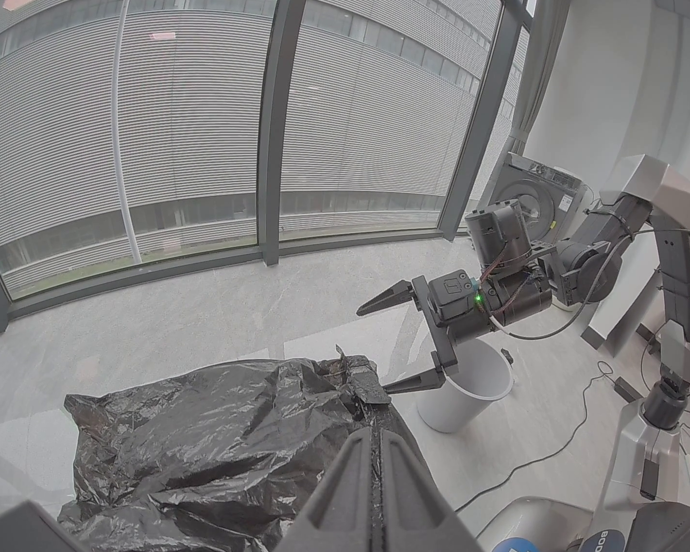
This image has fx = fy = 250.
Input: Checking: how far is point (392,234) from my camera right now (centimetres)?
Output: 177.3 centimetres
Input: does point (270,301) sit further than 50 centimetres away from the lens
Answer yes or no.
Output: Yes
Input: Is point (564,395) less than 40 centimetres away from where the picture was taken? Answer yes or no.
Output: No
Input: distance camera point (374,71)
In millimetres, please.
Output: 1110 millimetres
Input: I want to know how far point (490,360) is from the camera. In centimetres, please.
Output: 63.6 centimetres
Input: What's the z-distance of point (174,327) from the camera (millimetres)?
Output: 866 millimetres
